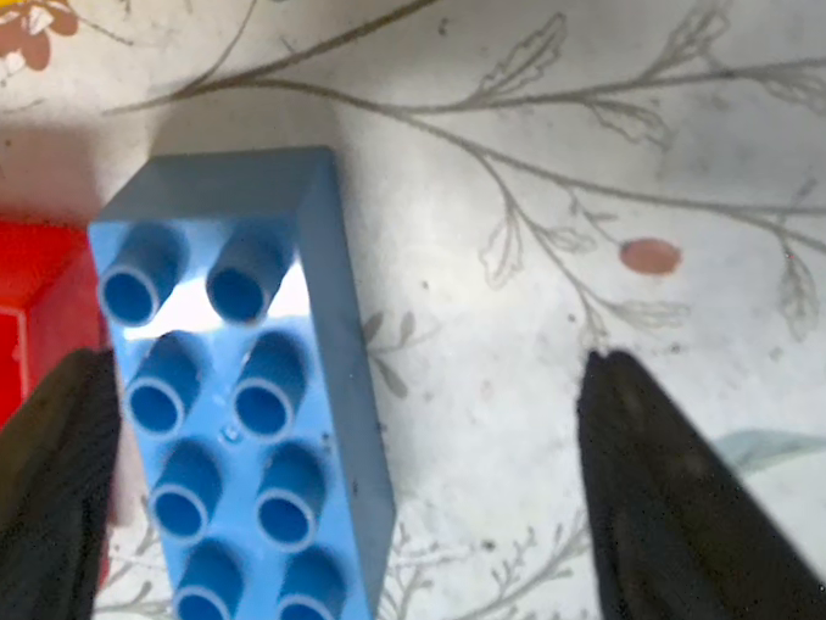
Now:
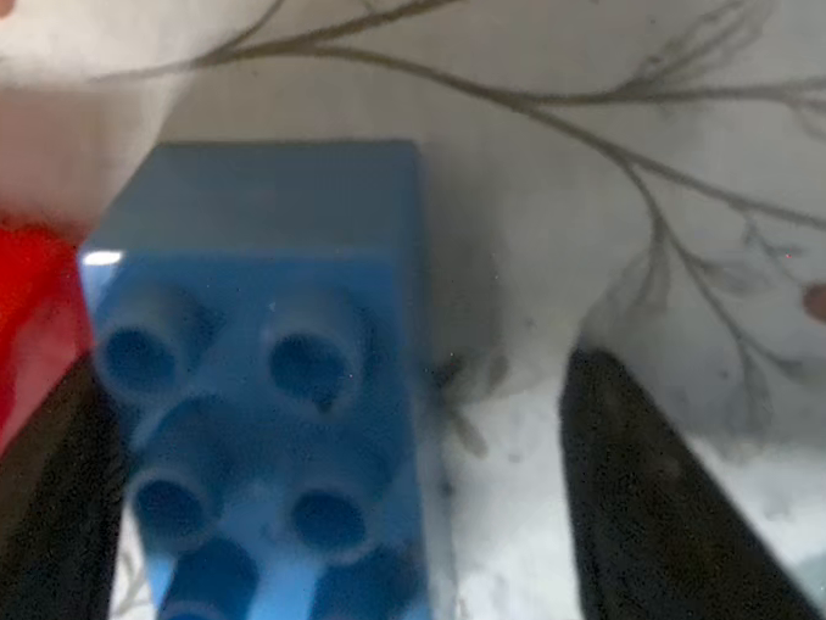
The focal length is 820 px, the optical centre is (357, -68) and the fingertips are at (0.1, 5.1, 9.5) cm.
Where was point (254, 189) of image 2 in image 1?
[214, 181]
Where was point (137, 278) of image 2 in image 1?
[124, 238]
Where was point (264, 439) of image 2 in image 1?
[220, 359]
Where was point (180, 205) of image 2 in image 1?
[160, 193]
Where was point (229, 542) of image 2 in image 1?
[199, 441]
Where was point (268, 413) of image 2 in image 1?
[221, 339]
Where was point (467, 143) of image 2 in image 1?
[368, 146]
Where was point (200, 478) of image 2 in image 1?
[174, 385]
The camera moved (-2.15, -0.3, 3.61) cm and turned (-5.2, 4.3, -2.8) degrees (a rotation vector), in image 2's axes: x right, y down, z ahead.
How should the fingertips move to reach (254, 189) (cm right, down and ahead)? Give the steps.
Same point in image 1: (214, 181)
Lens distortion: small
Corrected for the turn = (214, 181) rotated by (5.2, -4.3, 2.8) degrees = (143, 96)
Disparity in x = 143 - 254 = -111 px
Pixels from centre = 143 - 357 = -214 px
Depth = (focal length × move right - pixels from centre × move ahead) / disparity = (820 × (-2.15) - (-214) × 3.61) / (-111) = (-1763 - (-772.54)) / (-111) = -990.46 / (-111) = 8.9 cm
Right of the camera ≈ -1.1 cm
Down from the camera ≈ 2.6 cm
Offset = (right, down, depth) - fingertips = (-1.1, 2.6, 8.9) - (0.1, 5.1, 9.5) = (-1.2, -2.5, -0.6) cm
Between the fingers? no
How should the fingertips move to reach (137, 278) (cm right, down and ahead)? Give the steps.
Same point in image 1: (124, 238)
Lens distortion: small
Corrected for the turn = (124, 238) rotated by (5.2, -4.3, 2.8) degrees = (51, 149)
Disparity in y = 149 - 278 = -129 px
Pixels from centre = 149 - (-68) = 217 px
Depth = (focal length × move down - pixels from centre × move ahead) / disparity = (820 × (-0.3) - 217 × 3.61) / (-129) = (-246 - 783.37) / (-129) = -1029.37 / (-129) = 8.0 cm
Right of the camera ≈ -2.1 cm
Down from the camera ≈ 3.1 cm
Offset = (right, down, depth) - fingertips = (-2.1, 3.1, 8.0) - (0.1, 5.1, 9.5) = (-2.2, -2.0, -1.5) cm
Between the fingers? no
